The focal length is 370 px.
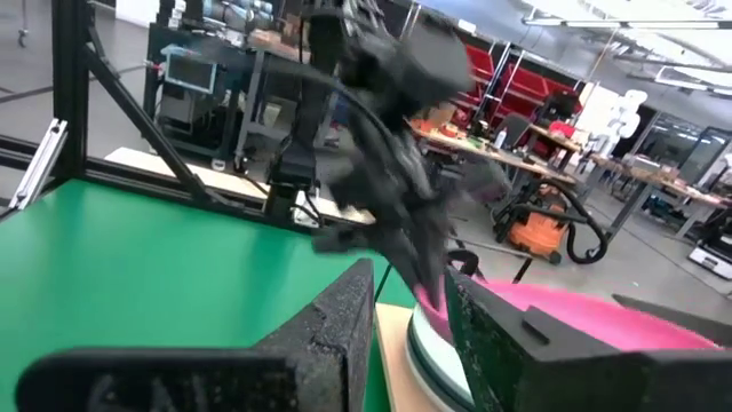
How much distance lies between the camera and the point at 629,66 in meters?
4.530

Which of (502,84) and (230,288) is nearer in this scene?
(230,288)

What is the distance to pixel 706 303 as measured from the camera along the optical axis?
3244 mm

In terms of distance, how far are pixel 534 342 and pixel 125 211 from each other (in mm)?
659

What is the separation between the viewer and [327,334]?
0.062 m

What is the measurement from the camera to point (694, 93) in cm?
441.2

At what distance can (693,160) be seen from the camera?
4506 mm

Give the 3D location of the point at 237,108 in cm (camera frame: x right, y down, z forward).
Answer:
(-91.3, -69.2, 256.7)

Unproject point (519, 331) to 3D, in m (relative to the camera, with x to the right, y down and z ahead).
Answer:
(0.026, 0.021, 0.064)

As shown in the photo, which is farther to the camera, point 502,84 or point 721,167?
point 721,167

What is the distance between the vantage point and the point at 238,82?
2.402m

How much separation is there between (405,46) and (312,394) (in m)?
0.280

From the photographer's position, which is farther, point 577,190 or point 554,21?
point 554,21

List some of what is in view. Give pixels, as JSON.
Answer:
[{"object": "magenta plate", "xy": [573, 309]}]

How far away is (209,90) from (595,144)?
284.4 cm

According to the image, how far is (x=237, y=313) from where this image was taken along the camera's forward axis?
0.471 metres

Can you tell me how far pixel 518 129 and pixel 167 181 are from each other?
3.268 metres

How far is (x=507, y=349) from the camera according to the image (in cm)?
6.4
